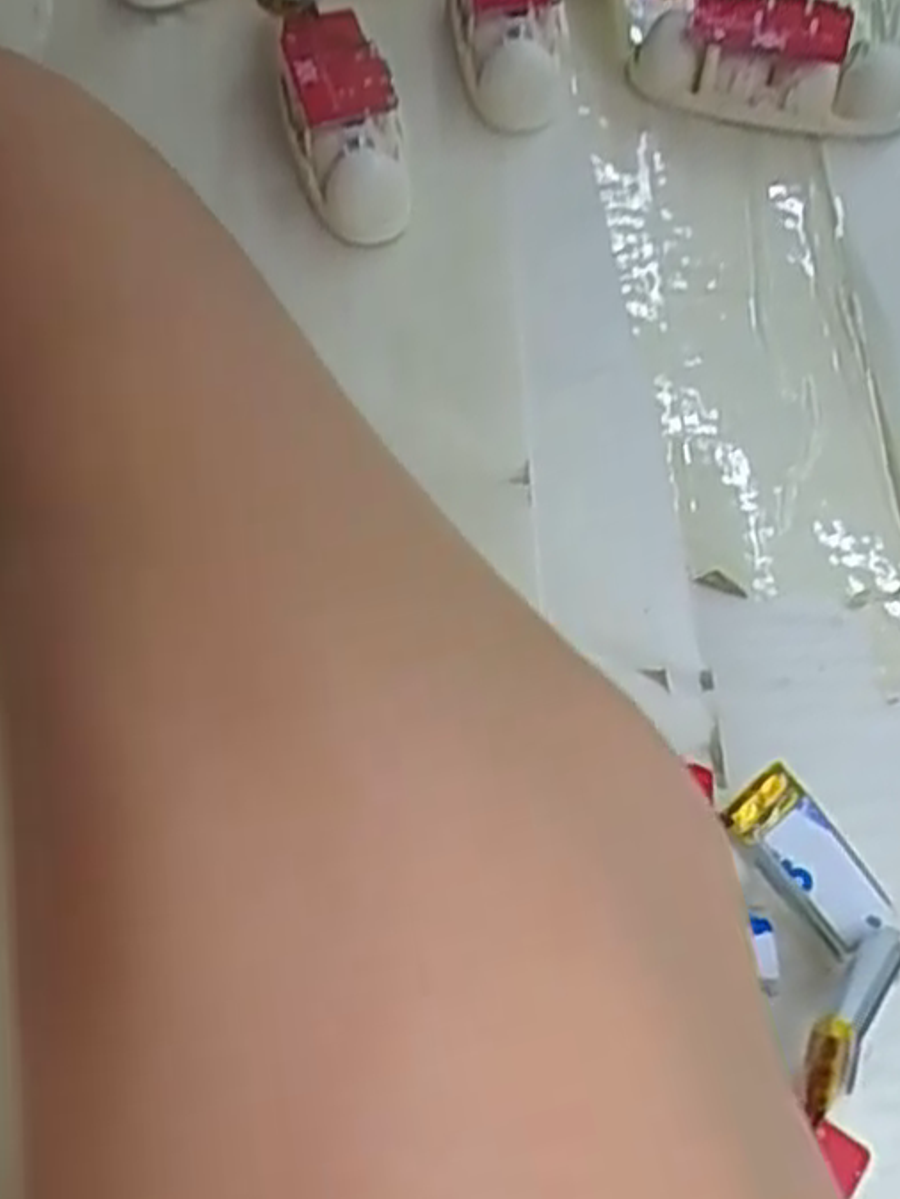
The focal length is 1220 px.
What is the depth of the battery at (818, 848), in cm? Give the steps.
Edge pixels: (746, 785), (869, 935)
Real span ≈ 3.1 cm
Span in pixels = √((869 − 746)² + (935 − 785)²) = 194 px
Depth = focal length × real span / span in pixels = 1220 × 3.1 / 194 = 19.5 cm
